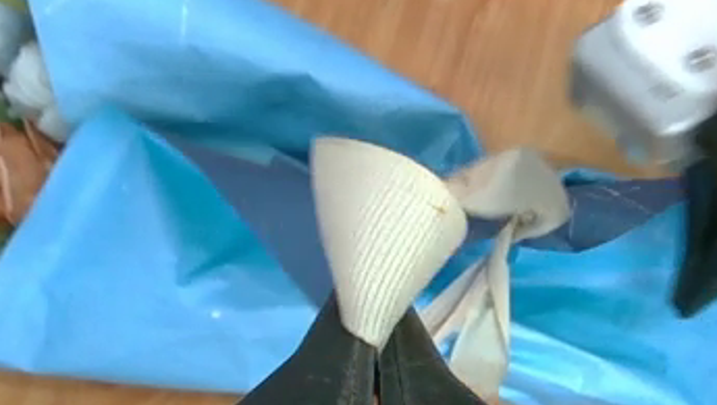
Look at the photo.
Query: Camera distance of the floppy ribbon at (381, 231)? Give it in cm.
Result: Roughly 13.2 cm from the viewpoint.
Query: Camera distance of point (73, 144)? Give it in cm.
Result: Roughly 35.8 cm from the viewpoint.
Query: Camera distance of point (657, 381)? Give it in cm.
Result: Roughly 38.0 cm from the viewpoint.
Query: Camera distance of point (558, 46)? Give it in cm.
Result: Roughly 45.1 cm from the viewpoint.
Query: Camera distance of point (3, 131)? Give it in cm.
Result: Roughly 35.4 cm from the viewpoint.
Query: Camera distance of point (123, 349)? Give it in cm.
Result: Roughly 36.6 cm from the viewpoint.
